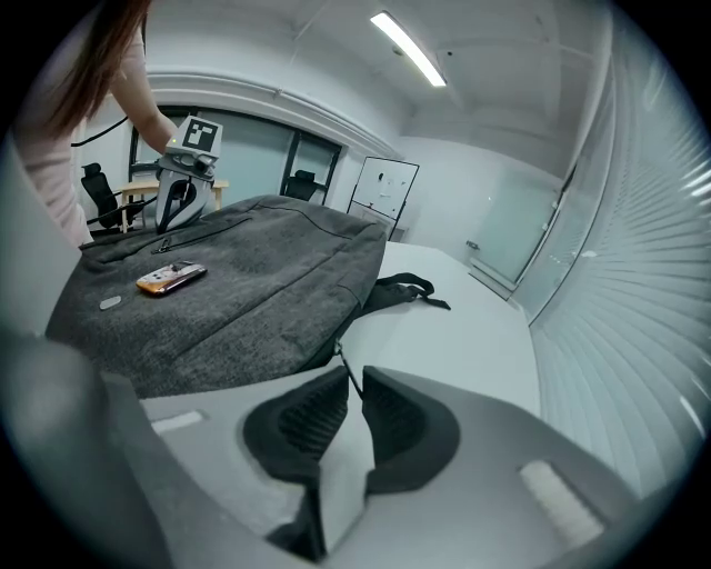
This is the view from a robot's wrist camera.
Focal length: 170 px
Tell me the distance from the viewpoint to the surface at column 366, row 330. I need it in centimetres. 20.8
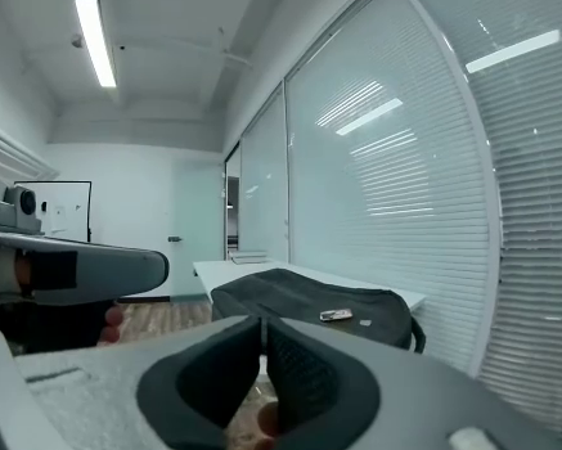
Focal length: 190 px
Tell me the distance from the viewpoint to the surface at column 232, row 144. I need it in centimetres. 271.1
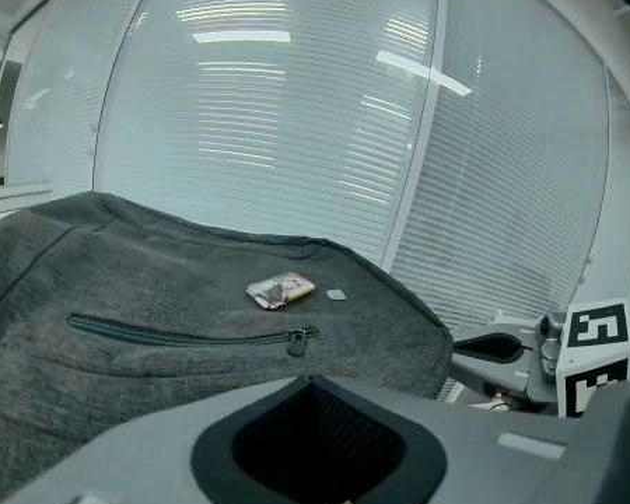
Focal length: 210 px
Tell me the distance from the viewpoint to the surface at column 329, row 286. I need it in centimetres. 26.4
